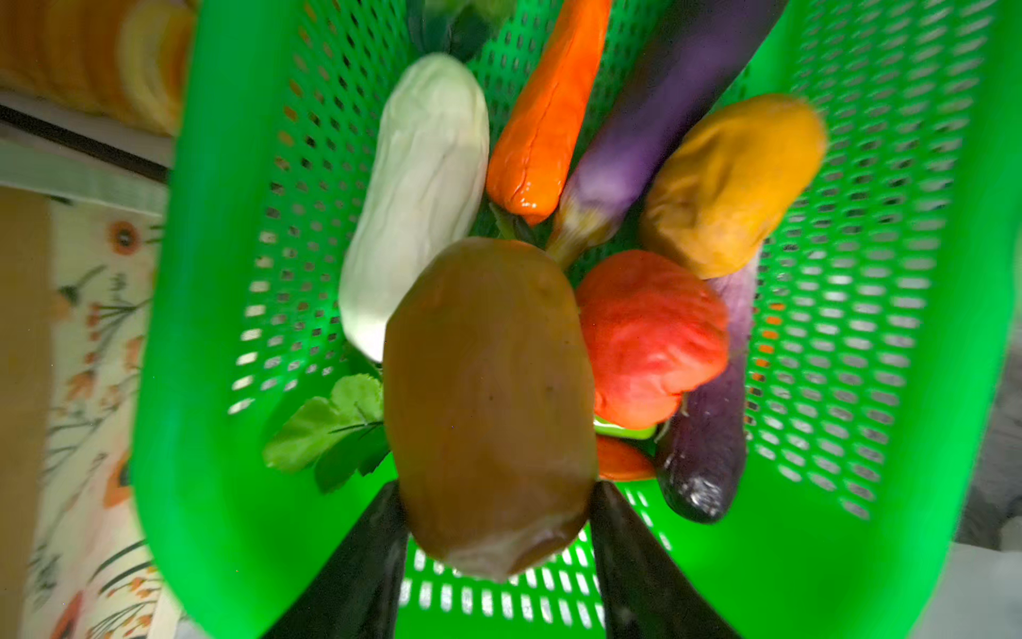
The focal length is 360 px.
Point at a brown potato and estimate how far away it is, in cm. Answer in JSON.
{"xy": [487, 374], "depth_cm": 7.8}
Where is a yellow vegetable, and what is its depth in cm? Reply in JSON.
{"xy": [743, 165], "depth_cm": 14.4}
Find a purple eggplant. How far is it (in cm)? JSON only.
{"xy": [708, 38], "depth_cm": 16.2}
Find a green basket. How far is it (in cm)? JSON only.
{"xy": [885, 302], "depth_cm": 14.6}
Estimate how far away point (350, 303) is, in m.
0.15
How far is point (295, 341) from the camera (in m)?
0.14
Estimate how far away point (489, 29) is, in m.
0.18
